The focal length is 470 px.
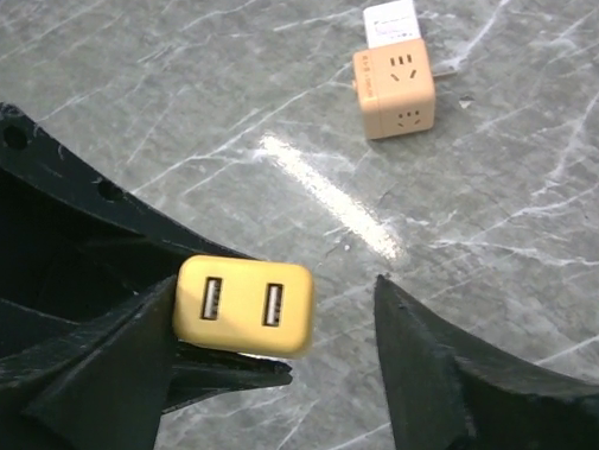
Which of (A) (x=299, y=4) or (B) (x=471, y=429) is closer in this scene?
(B) (x=471, y=429)

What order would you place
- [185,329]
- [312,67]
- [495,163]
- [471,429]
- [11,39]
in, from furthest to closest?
[11,39] > [312,67] > [495,163] > [185,329] > [471,429]

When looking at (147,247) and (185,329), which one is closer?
(185,329)

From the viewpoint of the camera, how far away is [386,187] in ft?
1.313

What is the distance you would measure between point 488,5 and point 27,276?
0.427m

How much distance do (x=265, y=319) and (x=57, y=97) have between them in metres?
0.480

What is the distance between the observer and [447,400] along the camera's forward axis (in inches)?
2.99

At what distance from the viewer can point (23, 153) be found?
0.465 ft

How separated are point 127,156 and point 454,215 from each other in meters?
0.317

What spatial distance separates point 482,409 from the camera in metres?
0.063

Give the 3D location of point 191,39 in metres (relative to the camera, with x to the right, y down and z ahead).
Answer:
(-0.112, -0.191, 0.481)

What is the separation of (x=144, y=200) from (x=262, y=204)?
0.396ft

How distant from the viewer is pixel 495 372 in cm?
7.6

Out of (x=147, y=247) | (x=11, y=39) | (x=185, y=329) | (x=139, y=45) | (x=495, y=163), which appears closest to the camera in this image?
(x=185, y=329)

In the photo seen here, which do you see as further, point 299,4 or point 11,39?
point 11,39

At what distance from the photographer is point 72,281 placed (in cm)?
17.4

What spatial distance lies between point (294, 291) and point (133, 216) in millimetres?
67

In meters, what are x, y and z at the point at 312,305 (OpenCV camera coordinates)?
(0.004, 0.023, 0.134)

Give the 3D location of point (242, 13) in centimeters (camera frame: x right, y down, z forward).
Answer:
(-5.8, -21.5, 47.4)

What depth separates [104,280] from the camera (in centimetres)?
18.9

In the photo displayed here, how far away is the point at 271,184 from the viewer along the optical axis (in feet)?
1.392

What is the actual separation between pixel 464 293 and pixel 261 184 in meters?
0.197

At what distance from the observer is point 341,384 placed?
37.1cm
